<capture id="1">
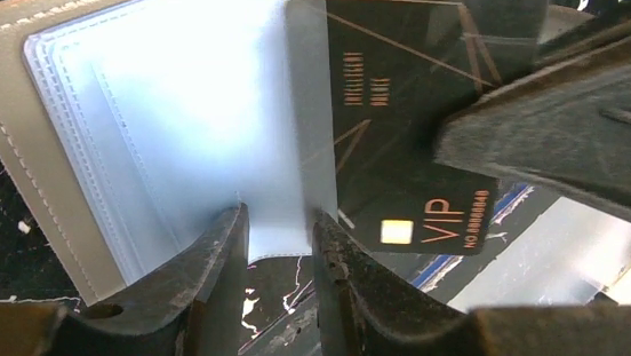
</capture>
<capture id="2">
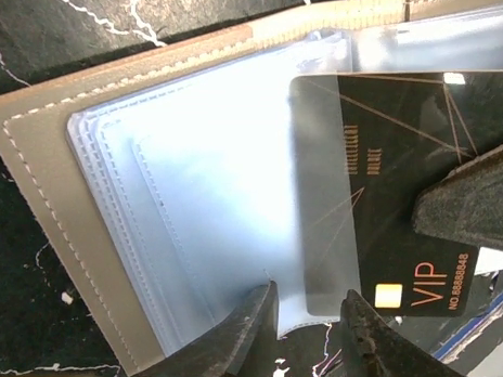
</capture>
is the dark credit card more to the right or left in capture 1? Right
